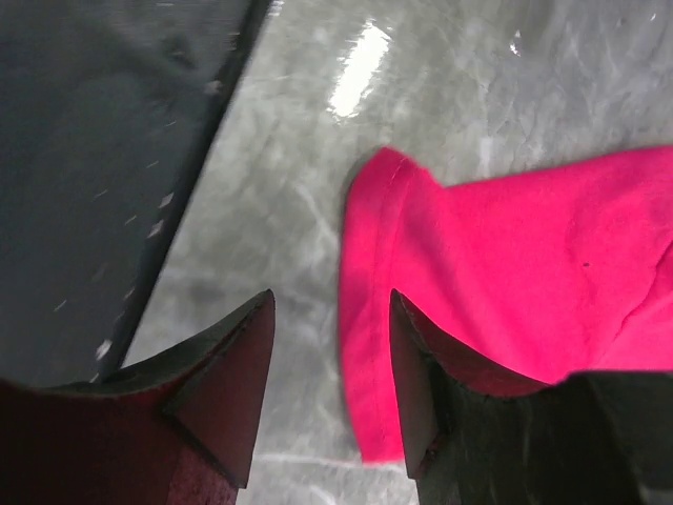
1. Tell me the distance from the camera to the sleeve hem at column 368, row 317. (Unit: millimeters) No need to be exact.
169
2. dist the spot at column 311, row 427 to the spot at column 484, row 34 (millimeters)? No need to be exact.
180
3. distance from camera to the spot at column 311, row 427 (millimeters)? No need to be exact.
194
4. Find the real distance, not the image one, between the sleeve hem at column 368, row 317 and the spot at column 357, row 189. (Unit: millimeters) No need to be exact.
52
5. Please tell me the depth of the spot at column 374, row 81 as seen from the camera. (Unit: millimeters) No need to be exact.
145
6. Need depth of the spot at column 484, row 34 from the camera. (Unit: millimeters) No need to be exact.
148
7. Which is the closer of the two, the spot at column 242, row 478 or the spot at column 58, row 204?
spot at column 242, row 478
